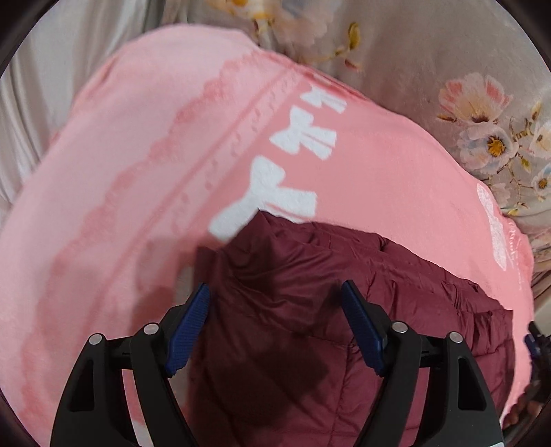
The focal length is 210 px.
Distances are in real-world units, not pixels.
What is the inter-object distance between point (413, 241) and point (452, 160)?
396mm

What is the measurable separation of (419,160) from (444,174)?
86 mm

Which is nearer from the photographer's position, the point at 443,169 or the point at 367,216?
the point at 367,216

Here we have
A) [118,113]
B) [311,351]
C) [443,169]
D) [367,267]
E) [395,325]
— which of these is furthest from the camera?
[443,169]

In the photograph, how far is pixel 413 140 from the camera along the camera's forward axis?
0.370m

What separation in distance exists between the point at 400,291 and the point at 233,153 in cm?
23.4

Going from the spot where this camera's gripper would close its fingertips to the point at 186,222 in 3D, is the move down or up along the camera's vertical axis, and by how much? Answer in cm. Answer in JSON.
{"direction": "up", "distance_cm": 4.2}

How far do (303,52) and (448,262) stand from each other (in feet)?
1.696

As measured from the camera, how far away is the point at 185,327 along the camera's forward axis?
80mm

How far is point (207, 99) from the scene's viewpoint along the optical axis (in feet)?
0.826

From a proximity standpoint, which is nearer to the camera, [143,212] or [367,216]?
[143,212]

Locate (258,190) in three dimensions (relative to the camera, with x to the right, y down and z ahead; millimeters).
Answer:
(-19, -43, 227)

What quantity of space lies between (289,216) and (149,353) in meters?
0.186

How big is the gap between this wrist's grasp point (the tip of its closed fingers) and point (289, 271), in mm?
13

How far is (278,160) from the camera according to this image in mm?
258

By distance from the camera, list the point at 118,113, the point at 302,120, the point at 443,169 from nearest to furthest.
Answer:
the point at 118,113
the point at 302,120
the point at 443,169

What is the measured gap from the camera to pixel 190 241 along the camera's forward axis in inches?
7.13

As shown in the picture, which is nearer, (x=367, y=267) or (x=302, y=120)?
(x=367, y=267)

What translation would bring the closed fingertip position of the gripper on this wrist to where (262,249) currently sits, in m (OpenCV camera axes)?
(-0.009, -0.022, 0.011)

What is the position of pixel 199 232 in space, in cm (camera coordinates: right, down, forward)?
(-7.1, 0.2, 18.7)

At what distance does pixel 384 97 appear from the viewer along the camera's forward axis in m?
0.391

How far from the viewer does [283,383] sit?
0.100 m

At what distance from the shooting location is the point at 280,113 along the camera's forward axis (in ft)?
0.991

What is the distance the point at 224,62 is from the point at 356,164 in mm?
276

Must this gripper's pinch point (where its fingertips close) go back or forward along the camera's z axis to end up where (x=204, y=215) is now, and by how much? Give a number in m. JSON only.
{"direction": "forward", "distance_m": 0.066}

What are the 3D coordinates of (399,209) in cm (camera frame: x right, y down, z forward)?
(18.6, -3.2, 28.4)

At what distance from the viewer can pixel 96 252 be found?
0.149m
